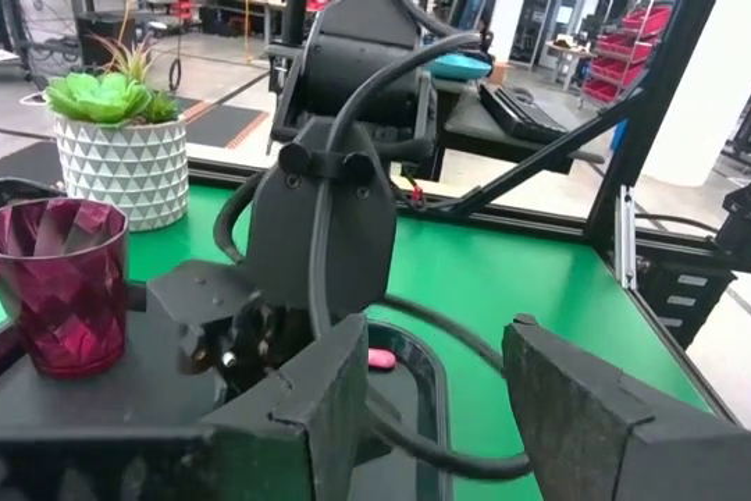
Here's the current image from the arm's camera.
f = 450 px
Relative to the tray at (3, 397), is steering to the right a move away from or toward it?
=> away from
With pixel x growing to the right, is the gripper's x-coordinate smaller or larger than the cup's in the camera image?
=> larger
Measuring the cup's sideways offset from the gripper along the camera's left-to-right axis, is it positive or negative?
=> negative
